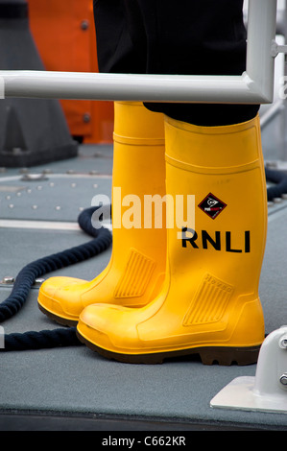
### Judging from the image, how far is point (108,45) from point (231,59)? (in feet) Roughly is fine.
1

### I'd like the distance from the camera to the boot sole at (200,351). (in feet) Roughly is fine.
6

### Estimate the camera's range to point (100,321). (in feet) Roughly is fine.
6

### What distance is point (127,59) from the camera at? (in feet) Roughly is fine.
6

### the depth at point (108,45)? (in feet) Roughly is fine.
7

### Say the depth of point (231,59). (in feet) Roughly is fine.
6

